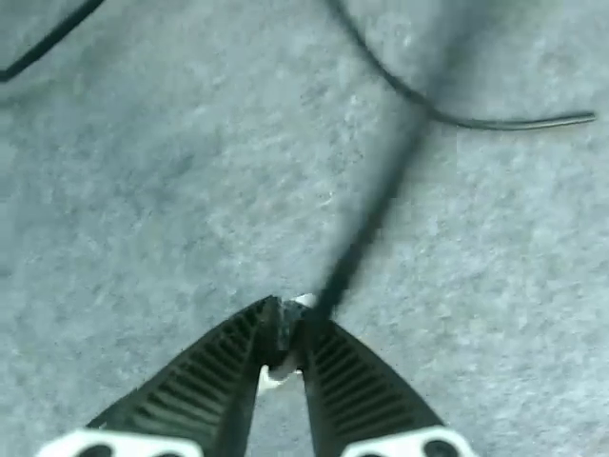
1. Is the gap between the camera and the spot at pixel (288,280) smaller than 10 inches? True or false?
true
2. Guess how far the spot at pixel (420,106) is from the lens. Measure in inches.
Its depth is about 6.8 inches.
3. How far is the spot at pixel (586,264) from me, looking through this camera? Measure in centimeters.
It's roughly 19.0 centimeters from the lens.
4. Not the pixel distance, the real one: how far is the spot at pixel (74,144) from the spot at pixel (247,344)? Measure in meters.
My estimate is 0.140 meters.
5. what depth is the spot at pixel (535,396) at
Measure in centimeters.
Around 21.4 centimeters.
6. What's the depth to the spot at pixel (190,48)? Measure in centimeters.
Somewhere near 17.3 centimeters.
